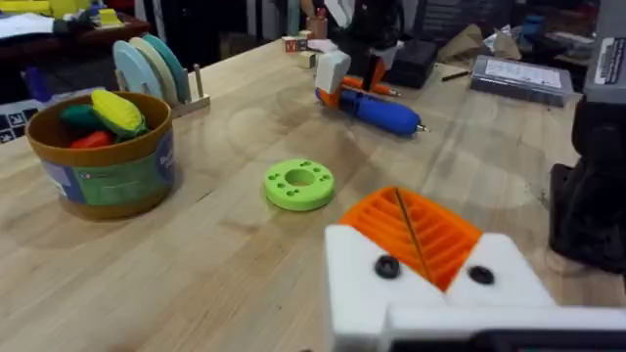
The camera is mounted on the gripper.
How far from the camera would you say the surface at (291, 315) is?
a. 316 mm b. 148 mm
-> a
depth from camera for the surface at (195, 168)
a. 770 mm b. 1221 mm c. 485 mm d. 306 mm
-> c
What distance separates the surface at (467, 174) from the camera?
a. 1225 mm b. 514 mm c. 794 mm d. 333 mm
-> b
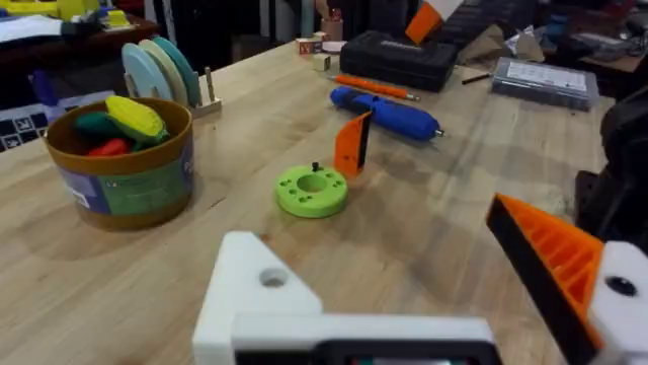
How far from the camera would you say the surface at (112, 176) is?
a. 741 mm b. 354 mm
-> b
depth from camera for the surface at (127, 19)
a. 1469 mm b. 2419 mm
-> a
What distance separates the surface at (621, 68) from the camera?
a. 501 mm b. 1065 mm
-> b
